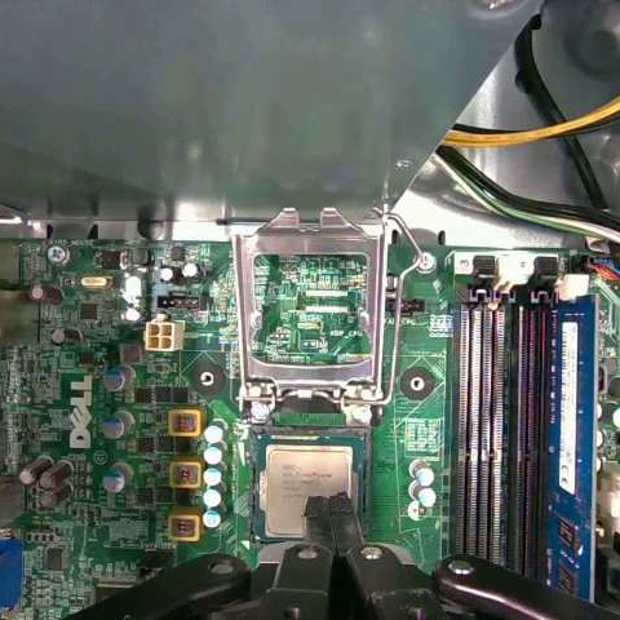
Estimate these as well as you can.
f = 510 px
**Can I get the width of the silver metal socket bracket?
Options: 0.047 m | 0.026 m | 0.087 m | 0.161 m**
0.047 m

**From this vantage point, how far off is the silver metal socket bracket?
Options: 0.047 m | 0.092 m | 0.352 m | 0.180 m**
0.180 m

